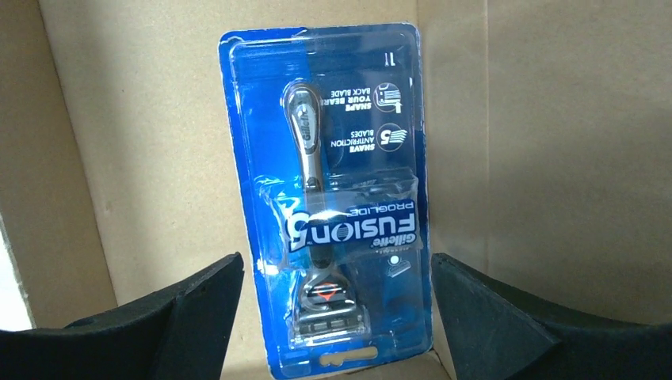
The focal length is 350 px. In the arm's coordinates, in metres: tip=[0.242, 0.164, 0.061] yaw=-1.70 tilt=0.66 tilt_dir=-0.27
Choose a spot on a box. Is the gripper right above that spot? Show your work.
Box: pixel (549, 106)
Spot straight below the gripper: (333, 241)
Gap right in the image ≈ 0.060 m
Gap up in the image ≈ 0.059 m
Image right, in the arm's axes = (cos(yaw), sin(yaw)) = (cos(-1.70), sin(-1.70)) = (-0.129, -0.992)
Image up, in the arm's axes = (-sin(yaw), cos(yaw)) = (0.992, -0.129)
Move = gap right * image right + gap up * image up = 0.060 * (-0.129, -0.992) + 0.059 * (0.992, -0.129) = (0.051, -0.067) m
New position = tip + move = (0.242, 0.164) + (0.051, -0.067) = (0.293, 0.097) m
Distance to move = sqrt(0.051^2 + (-0.067)^2) = 0.084 m
Lined up (within 0.02 m)? 0.084 >= 0.02, so no
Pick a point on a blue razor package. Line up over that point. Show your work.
Blue razor package: pixel (322, 83)
Spot straight below the gripper: (333, 241)
Gap right in the image ≈ -0.004 m
Gap up in the image ≈ 0.077 m
Image right, in the arm's axes = (cos(yaw), sin(yaw)) = (cos(-1.70), sin(-1.70)) = (-0.129, -0.992)
Image up, in the arm's axes = (-sin(yaw), cos(yaw)) = (0.992, -0.129)
Move = gap right * image right + gap up * image up = -0.004 * (-0.129, -0.992) + 0.077 * (0.992, -0.129) = (0.077, -0.006) m
New position = tip + move = (0.242, 0.164) + (0.077, -0.006) = (0.319, 0.158) m
Distance to move = sqrt(0.077^2 + (-0.006)^2) = 0.077 m
Lined up to begin with (within 0.02 m)? 0.077 >= 0.02, so no
